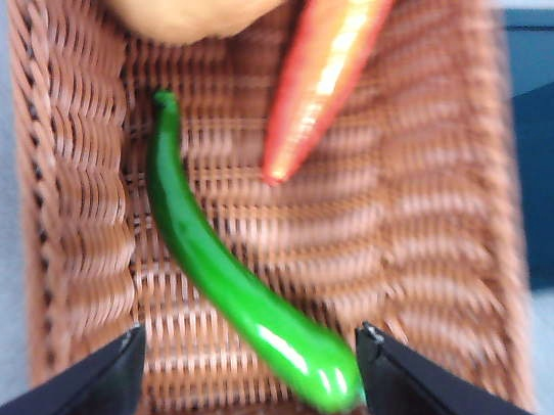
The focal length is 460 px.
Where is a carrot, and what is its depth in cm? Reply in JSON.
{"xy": [322, 86], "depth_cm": 20.8}
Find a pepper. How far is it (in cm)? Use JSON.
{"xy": [236, 281], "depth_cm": 19.7}
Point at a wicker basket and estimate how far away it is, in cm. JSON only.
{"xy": [73, 257], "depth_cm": 16.4}
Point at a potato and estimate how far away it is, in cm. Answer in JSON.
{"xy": [189, 15], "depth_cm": 18.6}
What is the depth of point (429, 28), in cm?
21.5
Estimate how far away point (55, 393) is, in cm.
9.1
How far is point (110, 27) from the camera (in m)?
0.20
